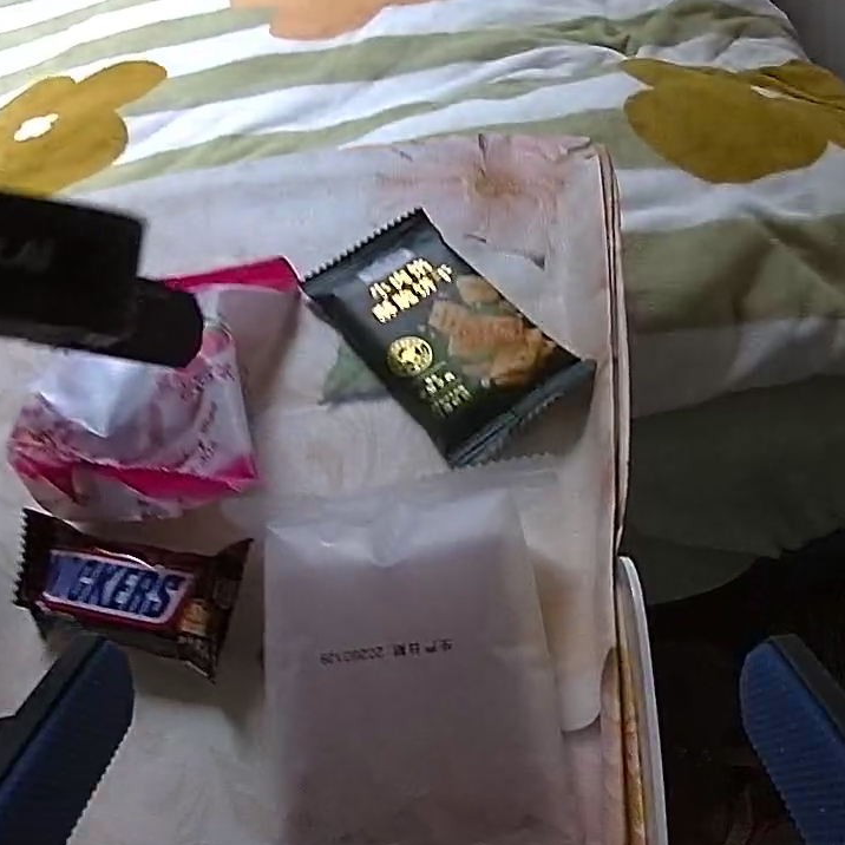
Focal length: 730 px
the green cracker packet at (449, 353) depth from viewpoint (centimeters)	22.0
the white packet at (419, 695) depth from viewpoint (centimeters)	14.7
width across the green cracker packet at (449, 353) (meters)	0.048
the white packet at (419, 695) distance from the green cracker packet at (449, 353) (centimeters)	10.9
